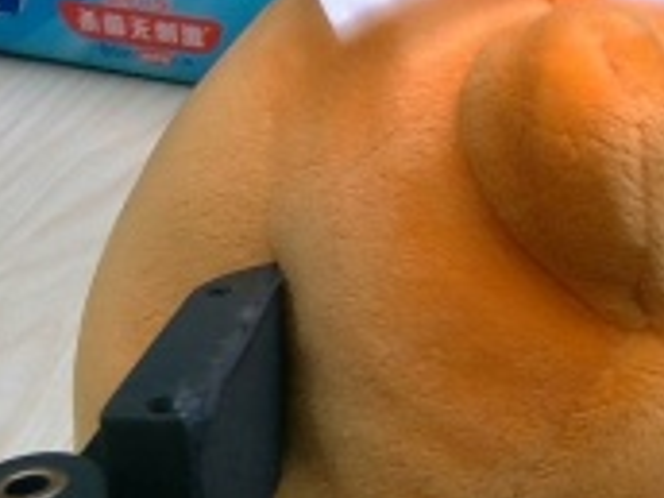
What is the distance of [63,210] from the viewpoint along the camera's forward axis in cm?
27.3

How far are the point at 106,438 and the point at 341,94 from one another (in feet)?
0.14

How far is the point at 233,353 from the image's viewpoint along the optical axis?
7.7 centimetres

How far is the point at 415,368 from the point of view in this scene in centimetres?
8.0

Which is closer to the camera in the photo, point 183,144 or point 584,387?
point 584,387

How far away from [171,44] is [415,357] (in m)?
0.25

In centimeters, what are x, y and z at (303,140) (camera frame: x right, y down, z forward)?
(-0.3, -1.2, 9.3)

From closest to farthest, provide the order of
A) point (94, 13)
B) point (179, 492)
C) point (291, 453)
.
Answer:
point (179, 492), point (291, 453), point (94, 13)

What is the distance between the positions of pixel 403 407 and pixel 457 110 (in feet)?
0.10

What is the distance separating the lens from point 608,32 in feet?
0.25

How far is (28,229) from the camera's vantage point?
26.7 cm

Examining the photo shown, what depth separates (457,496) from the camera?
0.256ft

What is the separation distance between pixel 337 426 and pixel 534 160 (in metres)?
0.03

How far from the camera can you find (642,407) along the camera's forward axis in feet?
0.25

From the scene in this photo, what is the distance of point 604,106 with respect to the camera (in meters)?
0.07

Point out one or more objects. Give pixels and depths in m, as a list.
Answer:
- plush [469, 387]: 0.079 m

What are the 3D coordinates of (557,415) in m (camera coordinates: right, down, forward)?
(0.021, 0.016, 0.077)

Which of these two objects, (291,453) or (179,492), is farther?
(291,453)
